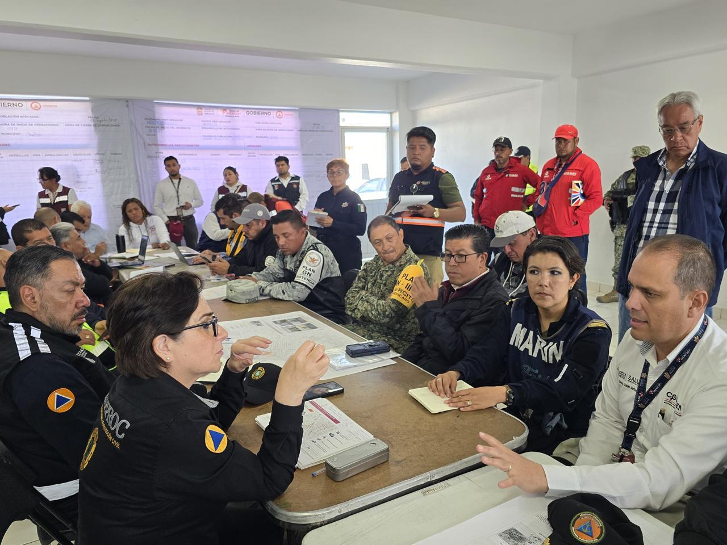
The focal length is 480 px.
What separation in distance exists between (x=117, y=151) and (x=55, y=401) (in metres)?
6.65

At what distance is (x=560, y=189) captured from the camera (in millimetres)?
4121

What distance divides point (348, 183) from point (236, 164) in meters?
2.03

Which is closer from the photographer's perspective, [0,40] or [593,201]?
[593,201]

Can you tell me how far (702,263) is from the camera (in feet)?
4.00

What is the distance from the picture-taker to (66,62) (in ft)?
20.8

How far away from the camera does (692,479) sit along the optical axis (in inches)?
43.0

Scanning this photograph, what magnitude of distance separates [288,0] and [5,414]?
393cm

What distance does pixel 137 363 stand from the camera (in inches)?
42.4

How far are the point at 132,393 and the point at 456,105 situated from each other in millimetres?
7660

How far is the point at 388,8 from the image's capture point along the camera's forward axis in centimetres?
461

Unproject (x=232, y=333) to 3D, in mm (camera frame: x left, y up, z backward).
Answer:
(620, -288, -2270)

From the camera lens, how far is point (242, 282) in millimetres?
2926

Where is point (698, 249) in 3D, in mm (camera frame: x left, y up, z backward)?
(-854, 59, -1226)

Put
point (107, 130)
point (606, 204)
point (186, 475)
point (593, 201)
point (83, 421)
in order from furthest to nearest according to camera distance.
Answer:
point (107, 130), point (606, 204), point (593, 201), point (83, 421), point (186, 475)

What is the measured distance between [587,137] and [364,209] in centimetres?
309

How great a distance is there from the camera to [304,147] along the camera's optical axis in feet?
27.2

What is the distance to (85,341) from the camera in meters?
2.35

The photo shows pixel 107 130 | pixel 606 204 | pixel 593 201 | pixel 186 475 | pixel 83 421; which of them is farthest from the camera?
pixel 107 130

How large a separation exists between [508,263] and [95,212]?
6.32m

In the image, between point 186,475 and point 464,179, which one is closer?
point 186,475

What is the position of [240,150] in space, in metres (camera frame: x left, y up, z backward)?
(2.02, 2.01, -7.90)
